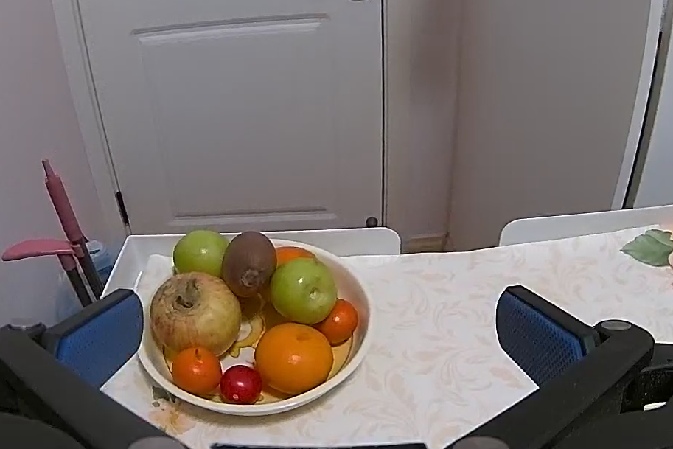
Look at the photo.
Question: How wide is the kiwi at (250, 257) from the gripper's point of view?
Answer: roughly 1.9 inches

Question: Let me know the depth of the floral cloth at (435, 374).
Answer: Estimated at 16.2 inches.

